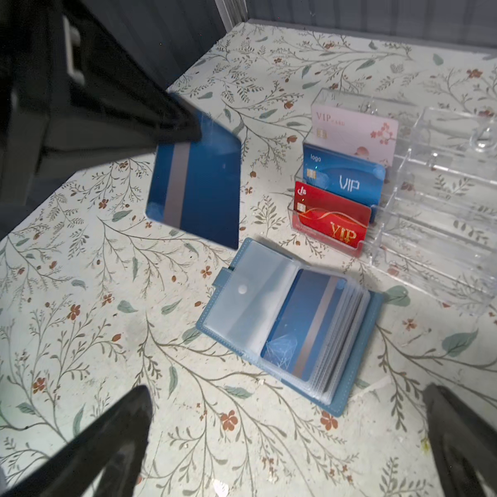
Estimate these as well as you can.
* **the opened card holder located at (247, 309) measured length (millimeters):** 154
* **the opened card holder located at (247, 309) aperture needed (millimeters):** 100
* **farther from viewpoint the floral table located at (466, 387) vs the opened card holder located at (247, 309):** opened card holder
